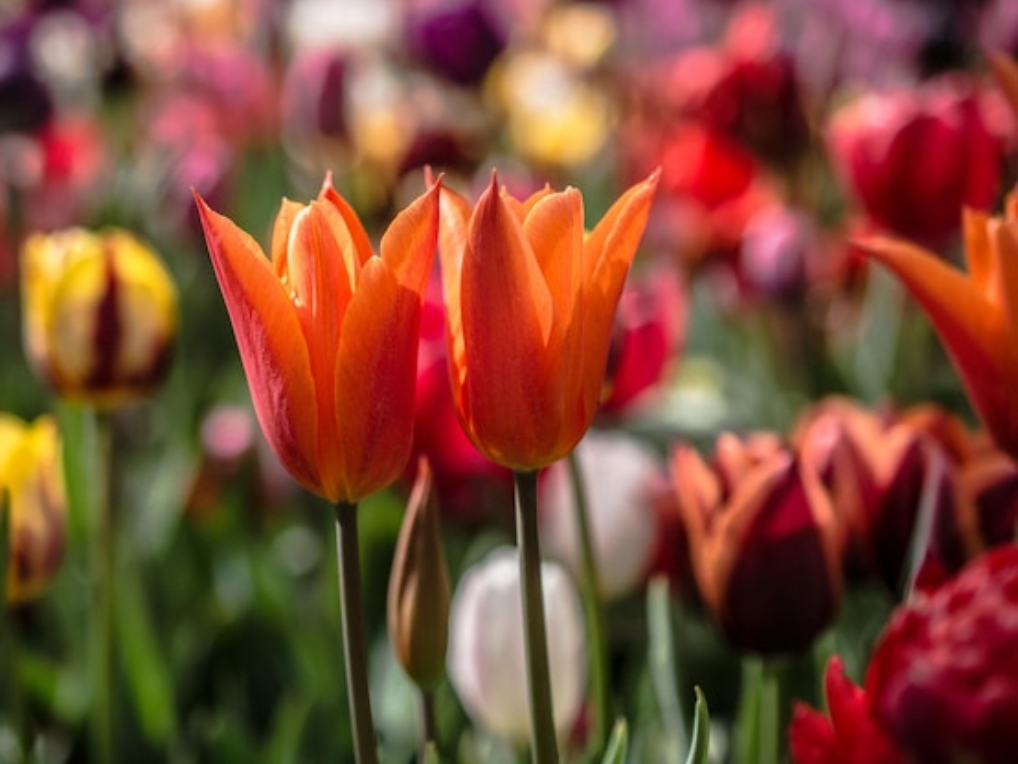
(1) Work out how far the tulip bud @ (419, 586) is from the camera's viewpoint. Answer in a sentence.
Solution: The tulip bud @ (419, 586) sits 585 millimetres from the camera.
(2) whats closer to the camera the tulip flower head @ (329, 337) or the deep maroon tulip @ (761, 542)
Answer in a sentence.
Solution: Weighing the tulip flower head @ (329, 337) against the deep maroon tulip @ (761, 542) for camera distance, the nearer is the tulip flower head.
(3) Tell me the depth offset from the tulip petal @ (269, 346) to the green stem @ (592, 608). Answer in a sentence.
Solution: Behind the tulip petal @ (269, 346), at a greater camera distance, sits the green stem @ (592, 608), by 180 millimetres.
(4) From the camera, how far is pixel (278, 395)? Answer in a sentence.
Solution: From the viewpoint of this photo, pixel (278, 395) is 532 millimetres away.
